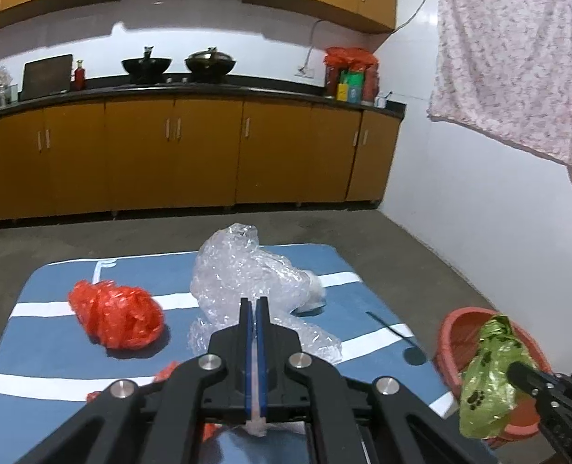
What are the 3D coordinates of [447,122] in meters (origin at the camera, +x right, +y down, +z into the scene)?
(1.046, -0.689, 1.485)

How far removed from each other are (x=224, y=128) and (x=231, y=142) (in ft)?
0.309

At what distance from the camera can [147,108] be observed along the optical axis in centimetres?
123.8

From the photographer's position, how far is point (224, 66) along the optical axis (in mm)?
1451

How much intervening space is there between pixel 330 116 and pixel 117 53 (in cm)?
152.6

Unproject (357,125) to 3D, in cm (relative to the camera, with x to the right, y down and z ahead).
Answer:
(49.2, -71.2, 175.1)

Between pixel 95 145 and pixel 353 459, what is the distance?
1635 mm

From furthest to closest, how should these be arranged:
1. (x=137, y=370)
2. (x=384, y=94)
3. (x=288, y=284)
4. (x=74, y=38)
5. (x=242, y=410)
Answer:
(x=384, y=94) > (x=74, y=38) > (x=137, y=370) > (x=288, y=284) > (x=242, y=410)

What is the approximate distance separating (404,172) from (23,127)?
248.6 centimetres

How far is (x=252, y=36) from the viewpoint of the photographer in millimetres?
1706

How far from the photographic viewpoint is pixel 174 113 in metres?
1.311

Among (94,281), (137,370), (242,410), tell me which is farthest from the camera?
(94,281)

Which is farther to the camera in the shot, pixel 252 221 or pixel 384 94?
pixel 384 94

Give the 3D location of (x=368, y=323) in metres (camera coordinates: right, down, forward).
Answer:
(0.119, 0.127, 0.372)

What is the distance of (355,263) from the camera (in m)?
1.474

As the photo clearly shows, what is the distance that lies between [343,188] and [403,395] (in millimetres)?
1970

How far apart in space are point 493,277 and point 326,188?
1.243m

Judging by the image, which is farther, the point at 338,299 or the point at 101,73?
the point at 101,73

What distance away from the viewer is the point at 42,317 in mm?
262

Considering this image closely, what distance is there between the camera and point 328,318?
0.374m

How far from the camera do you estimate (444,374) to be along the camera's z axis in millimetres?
302

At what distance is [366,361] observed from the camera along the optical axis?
31.3cm

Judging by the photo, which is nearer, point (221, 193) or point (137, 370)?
point (137, 370)
